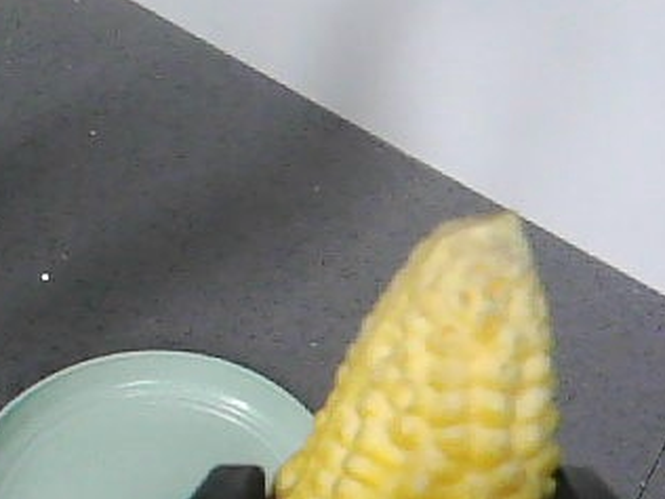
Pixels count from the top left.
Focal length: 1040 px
Input: how much further back is point (301, 97) compared to the green plate at (83, 487)
Tell me briefly.
Output: Around 292 millimeters deeper.
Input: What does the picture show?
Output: A gripper's dark fingertips and a yellow ear of corn are in the foreground, with a pale green plate on a dark gray speckled surface beside a white area.
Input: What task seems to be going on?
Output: The gripper seems to be moving an ear of corn to or from a plate.
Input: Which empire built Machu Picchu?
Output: The Inca Empire
Input: Camera distance of point (661, 453)? Tell me briefly.
Output: That's 647 millimeters.
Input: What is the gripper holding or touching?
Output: It appears to be holding a yellow ear of corn.
Input: What distance is point (480, 198) from the camera at? Tell me briefly.
Output: Maybe 798 millimeters.
